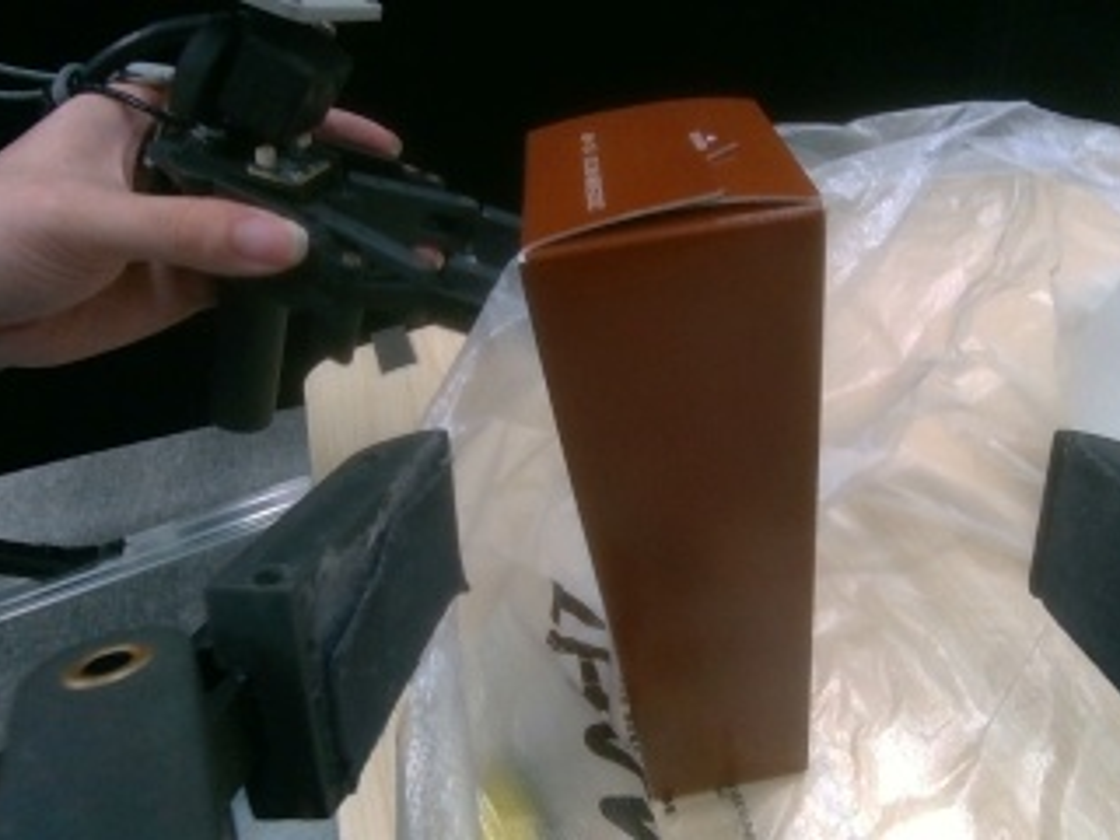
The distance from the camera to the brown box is 5.4 inches.
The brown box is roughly 1.9 inches across.
